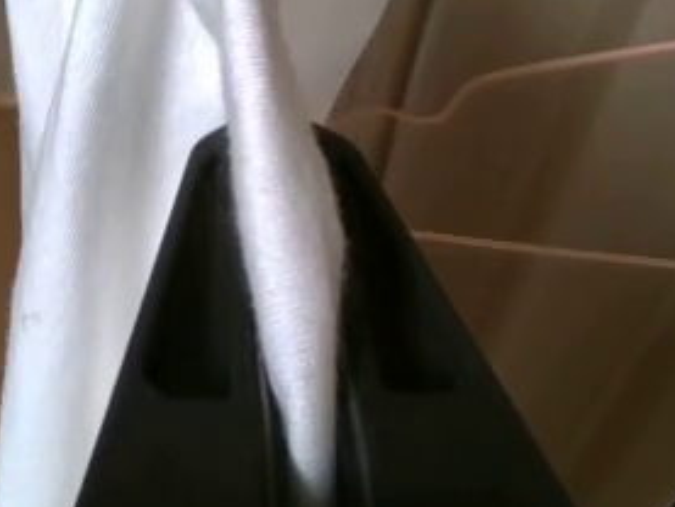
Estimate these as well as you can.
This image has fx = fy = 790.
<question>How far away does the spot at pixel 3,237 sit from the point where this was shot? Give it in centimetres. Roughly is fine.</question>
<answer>Approximately 149 centimetres</answer>
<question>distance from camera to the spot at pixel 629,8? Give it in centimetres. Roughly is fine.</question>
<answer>Approximately 59 centimetres</answer>
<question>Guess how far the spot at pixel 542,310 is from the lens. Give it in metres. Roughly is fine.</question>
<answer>Approximately 0.78 metres</answer>
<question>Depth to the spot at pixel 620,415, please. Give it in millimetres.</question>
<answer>Approximately 771 millimetres</answer>
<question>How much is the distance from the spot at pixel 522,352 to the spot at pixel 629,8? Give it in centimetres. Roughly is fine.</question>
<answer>Approximately 37 centimetres</answer>
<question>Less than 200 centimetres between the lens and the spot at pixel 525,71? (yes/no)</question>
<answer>Yes</answer>
